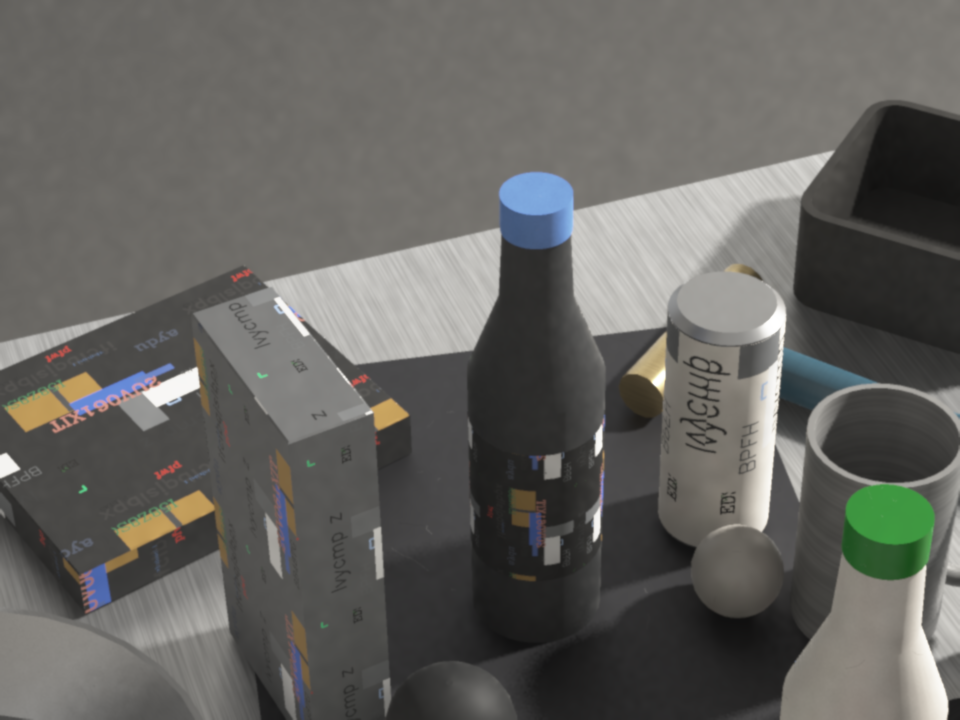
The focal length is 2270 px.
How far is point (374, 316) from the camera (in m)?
1.236
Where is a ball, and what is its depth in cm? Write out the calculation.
Position in the image: (737, 571)
Opposite edges: (691, 571), (783, 571)
Apparent size = 783 - 691 = 92 px
True size: about 4.2 cm
Depth = focal length * true size / apparent size = 2270 * 4.2 / 92 = 103.6 cm
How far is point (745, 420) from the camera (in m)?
1.034
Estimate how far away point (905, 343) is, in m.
1.211
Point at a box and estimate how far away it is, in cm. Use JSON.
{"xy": [294, 510], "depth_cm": 89.1}
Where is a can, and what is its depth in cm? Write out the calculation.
Position in the image: (719, 404)
Opposite edges: (716, 529), (728, 272)
Apparent size = sqrt((728 - 716)^2 + (529 - 272)^2) = 257 px
True size: about 12.6 cm
Depth = focal length * true size / apparent size = 2270 * 12.6 / 257 = 111.3 cm
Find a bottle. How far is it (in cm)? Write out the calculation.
Position in the image: (536, 429)
Opposite edges: (468, 407), (604, 407)
Apparent size = 604 - 468 = 136 px
True size: about 5.8 cm
Depth = focal length * true size / apparent size = 2270 * 5.8 / 136 = 96.8 cm
